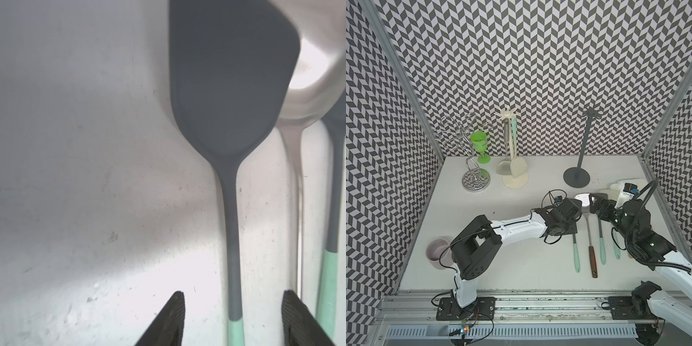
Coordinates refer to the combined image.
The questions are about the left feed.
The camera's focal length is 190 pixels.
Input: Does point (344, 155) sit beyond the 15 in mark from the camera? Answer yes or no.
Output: no
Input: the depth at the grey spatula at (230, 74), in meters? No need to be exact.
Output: Estimated at 0.12 m.
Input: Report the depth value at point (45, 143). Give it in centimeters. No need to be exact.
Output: Roughly 13 cm.
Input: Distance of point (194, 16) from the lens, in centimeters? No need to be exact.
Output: The camera is 12 cm from point (194, 16).
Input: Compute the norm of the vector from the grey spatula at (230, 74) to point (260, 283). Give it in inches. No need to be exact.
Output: Best guess: 6 in.
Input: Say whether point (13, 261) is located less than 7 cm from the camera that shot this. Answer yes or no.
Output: no
